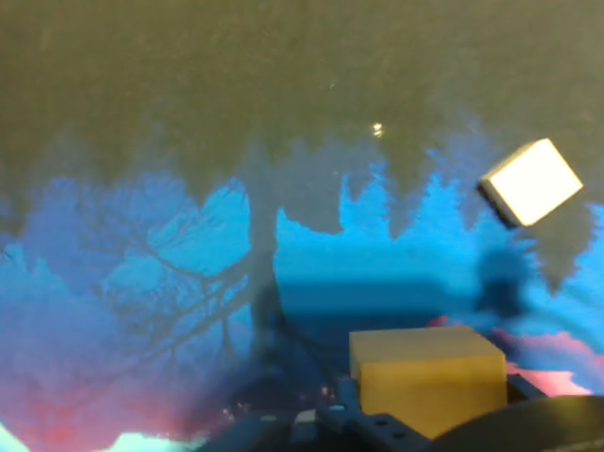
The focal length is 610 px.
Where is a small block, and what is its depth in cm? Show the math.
Location: (532, 181)
Endpoints: (510, 157), (550, 211)
Span in the image = sqrt((550 - 510)^2 + (211 - 157)^2) = 67 px
Real span: about 3.3 cm
Depth = focal length * real span / span in the image = 610 * 3.3 / 67 = 30.0 cm
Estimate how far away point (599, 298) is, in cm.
33.0
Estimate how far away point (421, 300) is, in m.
0.332
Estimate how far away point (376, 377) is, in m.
0.186
